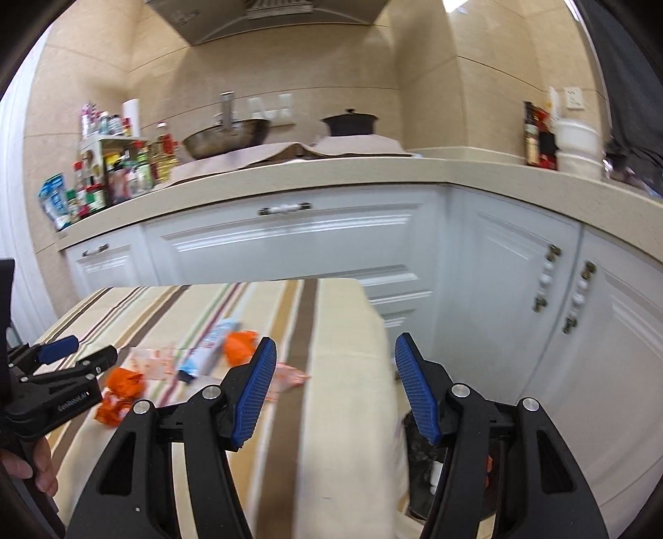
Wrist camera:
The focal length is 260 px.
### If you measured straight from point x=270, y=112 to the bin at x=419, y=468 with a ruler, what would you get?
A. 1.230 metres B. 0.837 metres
A. 1.230 metres

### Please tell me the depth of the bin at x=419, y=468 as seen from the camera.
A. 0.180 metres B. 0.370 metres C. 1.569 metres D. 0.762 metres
B. 0.370 metres

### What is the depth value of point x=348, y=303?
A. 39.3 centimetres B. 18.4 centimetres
A. 39.3 centimetres

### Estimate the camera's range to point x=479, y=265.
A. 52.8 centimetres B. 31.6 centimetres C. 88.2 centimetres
A. 52.8 centimetres

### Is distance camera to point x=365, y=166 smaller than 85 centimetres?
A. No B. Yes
B. Yes

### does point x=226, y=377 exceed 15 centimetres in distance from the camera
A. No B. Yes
A. No

